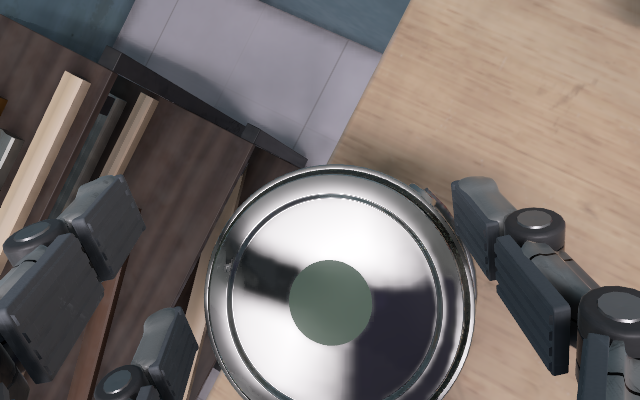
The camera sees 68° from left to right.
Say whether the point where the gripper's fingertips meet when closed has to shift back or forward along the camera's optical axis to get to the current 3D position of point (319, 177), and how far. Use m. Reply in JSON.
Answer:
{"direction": "forward", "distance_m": 0.021}

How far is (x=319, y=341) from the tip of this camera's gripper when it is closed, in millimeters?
38

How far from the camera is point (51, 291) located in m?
0.105

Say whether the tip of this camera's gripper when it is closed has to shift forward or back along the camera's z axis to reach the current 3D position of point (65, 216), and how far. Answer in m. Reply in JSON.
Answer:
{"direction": "back", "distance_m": 0.028}

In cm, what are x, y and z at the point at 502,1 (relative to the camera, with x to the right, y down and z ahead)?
(10.7, -11.6, 27.6)

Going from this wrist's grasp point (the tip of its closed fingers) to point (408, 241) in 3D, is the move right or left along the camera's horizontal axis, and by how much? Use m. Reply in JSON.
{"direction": "right", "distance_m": 0.035}

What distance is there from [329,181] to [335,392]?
76 mm

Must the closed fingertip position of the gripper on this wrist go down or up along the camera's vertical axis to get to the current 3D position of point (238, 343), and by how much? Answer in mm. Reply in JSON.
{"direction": "down", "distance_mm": 36}

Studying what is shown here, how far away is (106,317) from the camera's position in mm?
880

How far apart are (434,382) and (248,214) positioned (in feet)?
0.291

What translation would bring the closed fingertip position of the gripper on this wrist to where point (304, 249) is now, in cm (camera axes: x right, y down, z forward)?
(-0.2, 0.0, 2.2)

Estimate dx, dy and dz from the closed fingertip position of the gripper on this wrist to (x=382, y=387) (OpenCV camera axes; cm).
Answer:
(2.6, 4.8, 1.3)

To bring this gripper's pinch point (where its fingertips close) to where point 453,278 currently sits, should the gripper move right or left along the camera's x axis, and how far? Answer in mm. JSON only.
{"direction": "right", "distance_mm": 50}

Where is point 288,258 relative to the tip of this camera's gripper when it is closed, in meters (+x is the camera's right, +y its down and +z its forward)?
(-0.008, 0.004, 0.024)

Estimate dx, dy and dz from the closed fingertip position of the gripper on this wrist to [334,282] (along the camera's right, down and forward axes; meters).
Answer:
(0.009, 0.012, 0.019)

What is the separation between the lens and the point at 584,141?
26.2 centimetres

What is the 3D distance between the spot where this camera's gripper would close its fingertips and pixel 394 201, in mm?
38

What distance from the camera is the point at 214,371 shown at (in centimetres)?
122.4

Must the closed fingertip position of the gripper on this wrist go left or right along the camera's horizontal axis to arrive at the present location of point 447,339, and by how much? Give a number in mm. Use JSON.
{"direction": "right", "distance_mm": 47}

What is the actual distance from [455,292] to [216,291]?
0.088 m
